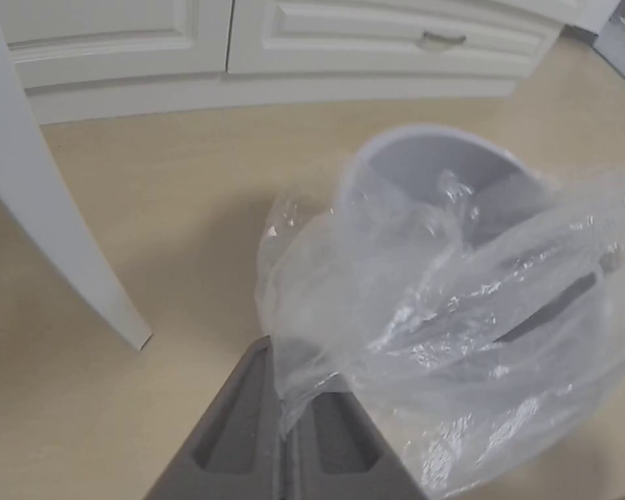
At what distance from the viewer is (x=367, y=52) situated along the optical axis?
1.667ft

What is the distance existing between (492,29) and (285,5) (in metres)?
0.449

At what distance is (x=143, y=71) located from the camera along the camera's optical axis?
0.396m

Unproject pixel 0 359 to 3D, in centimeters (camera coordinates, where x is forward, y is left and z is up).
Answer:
(28.6, 33.2, -14.2)

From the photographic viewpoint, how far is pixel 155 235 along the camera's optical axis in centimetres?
40.6

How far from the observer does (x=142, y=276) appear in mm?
380

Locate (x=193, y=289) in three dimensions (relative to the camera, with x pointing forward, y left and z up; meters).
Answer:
(0.391, 0.138, -0.050)

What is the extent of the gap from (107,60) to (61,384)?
405mm

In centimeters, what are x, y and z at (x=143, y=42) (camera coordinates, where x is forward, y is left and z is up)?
(36.0, 22.5, 26.7)

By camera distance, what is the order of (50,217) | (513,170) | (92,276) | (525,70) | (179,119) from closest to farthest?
(50,217)
(92,276)
(513,170)
(179,119)
(525,70)

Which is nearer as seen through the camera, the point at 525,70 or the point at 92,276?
the point at 92,276

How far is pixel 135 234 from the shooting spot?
15.68 inches

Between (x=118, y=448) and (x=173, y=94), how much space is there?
1.570 ft

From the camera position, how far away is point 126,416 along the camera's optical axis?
12.33 inches

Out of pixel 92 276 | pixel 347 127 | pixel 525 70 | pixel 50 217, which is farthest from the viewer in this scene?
pixel 525 70

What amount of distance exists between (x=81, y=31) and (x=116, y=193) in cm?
22.1

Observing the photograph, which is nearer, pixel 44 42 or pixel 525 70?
pixel 44 42

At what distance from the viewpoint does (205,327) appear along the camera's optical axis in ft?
1.237

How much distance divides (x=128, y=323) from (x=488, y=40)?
775 mm

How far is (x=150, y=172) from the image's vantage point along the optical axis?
0.441 meters

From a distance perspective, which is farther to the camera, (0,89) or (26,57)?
(26,57)

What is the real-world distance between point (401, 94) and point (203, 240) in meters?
0.512

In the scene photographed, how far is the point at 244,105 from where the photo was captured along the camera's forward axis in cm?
54.3
